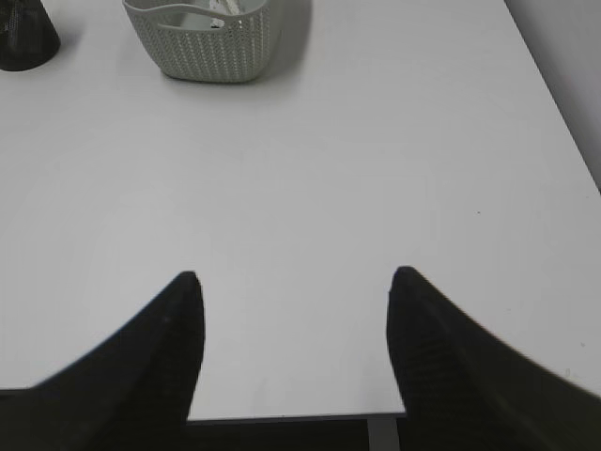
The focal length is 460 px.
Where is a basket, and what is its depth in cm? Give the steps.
Pixel: (208, 42)
Opposite edges: (141, 41), (277, 41)
Span in pixels = 277 − 141 = 136 px
True span ≈ 13.6 cm
Distance from the camera = focal length × true span ÷ span in pixels = 460 × 13.6 ÷ 136 = 46.0 cm
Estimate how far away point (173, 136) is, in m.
0.454
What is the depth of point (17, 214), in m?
0.404
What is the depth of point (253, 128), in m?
0.459
